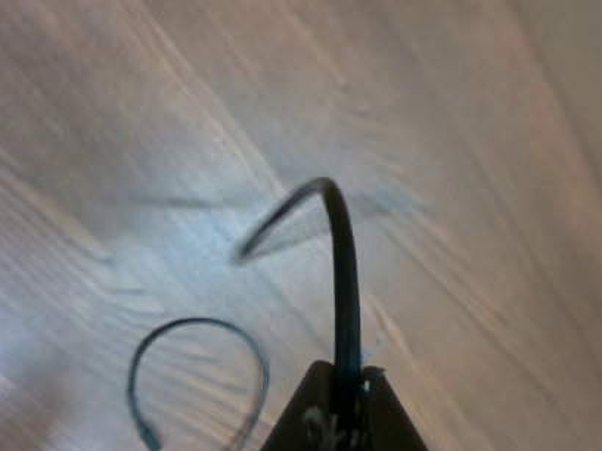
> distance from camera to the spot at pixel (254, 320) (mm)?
It's about 487 mm away.
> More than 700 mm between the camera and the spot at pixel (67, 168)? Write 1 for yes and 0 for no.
0
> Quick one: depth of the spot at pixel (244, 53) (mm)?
That's 460 mm.
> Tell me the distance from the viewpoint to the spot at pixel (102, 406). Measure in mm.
446 mm.
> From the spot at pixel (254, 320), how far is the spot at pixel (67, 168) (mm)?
Around 216 mm.
